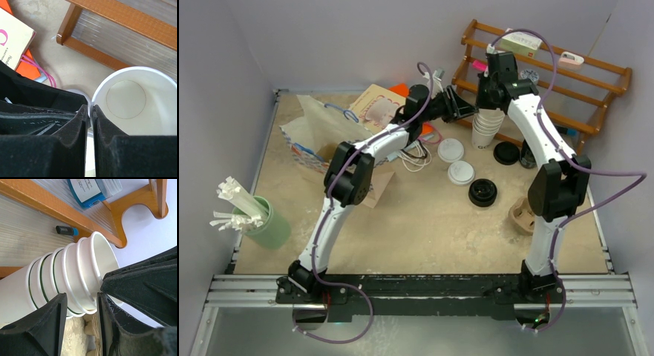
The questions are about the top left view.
How far must you still advance to be level with the top cup at (140, 103), in inches? Format: JSON
=> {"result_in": 1.5}
Side offset from my fingertips to the top cup at (140, 103), in inches? Format: JSON Use signs: + is right.
=> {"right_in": 2.6}
